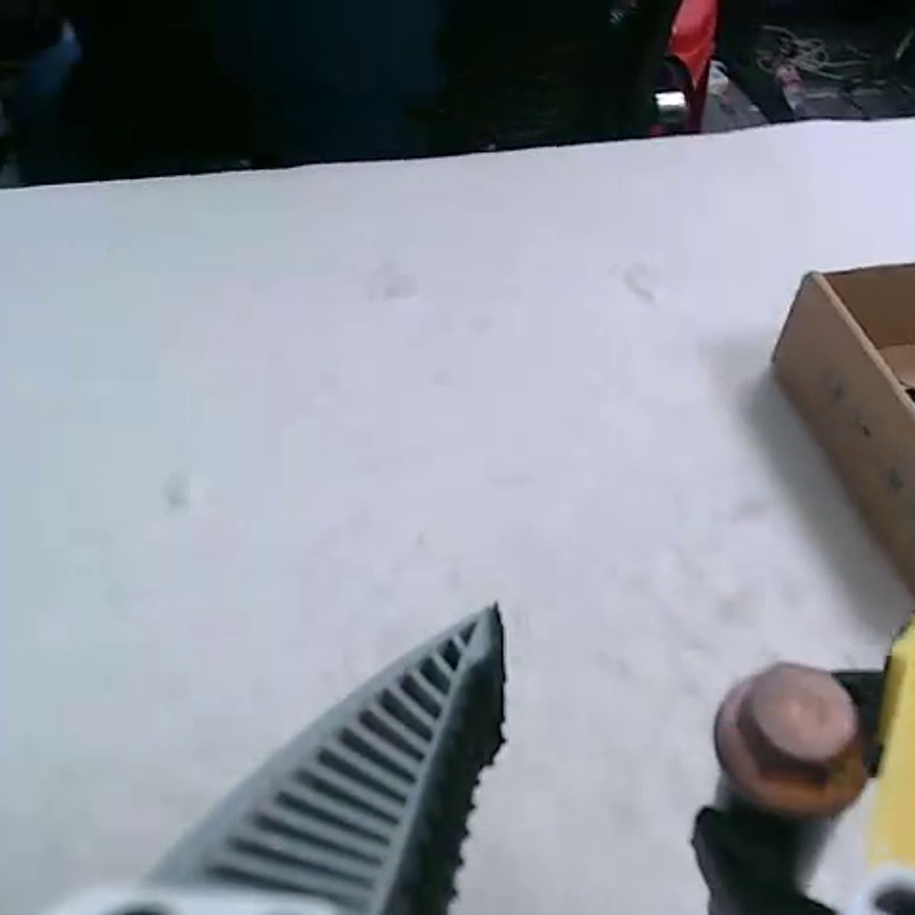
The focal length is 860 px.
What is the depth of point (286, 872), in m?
0.081
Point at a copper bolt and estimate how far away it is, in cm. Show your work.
Position in the image: (788, 732)
Opposite edges: (776, 666), (801, 816)
Size in the image = sqrt((801 - 776)**2 + (816 - 666)**2) = 152 px
True size ~ 2.0 cm
Distance = focal length * true size / size in the image = 860 * 2.0 / 152 = 11.3 cm
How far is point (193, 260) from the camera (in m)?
0.403
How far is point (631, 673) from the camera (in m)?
0.283
